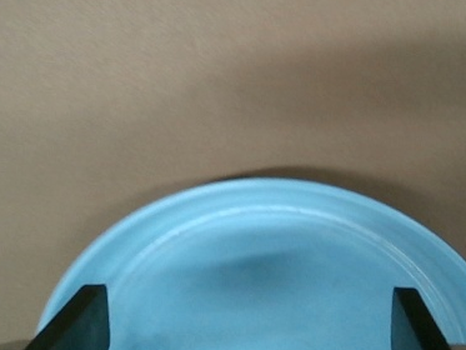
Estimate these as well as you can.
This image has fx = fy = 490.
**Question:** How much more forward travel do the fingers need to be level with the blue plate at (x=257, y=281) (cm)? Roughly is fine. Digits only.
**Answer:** 4

